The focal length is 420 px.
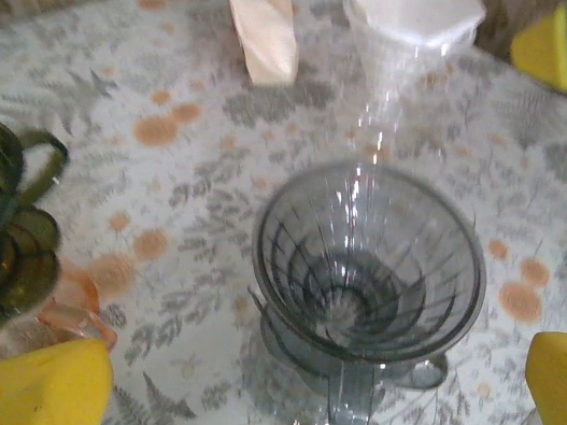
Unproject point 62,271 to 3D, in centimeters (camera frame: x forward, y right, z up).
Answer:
(35.2, -17.9, -4.8)

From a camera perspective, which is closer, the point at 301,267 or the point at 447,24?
the point at 301,267

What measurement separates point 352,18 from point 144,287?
0.266 m

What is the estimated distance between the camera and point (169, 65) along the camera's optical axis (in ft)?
1.727

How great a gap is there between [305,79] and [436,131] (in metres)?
0.178

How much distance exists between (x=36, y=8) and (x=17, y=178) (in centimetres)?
51.3

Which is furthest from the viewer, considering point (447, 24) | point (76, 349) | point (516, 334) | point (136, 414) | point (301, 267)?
point (516, 334)

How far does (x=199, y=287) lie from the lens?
35.5 centimetres

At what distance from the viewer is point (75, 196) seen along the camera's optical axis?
0.398 m

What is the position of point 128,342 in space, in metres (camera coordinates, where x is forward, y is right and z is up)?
(0.324, -0.116, -0.098)

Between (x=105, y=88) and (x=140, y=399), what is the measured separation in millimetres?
347

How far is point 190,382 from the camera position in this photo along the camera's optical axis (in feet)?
1.020

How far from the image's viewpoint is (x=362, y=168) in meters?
0.217

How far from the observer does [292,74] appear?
0.517 m

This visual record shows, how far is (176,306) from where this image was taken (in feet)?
1.128

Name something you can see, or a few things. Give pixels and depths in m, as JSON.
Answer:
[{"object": "grey dripper", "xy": [370, 266], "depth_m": 0.241}]

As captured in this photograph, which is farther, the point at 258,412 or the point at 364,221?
the point at 258,412

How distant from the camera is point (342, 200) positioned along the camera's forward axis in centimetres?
22.5
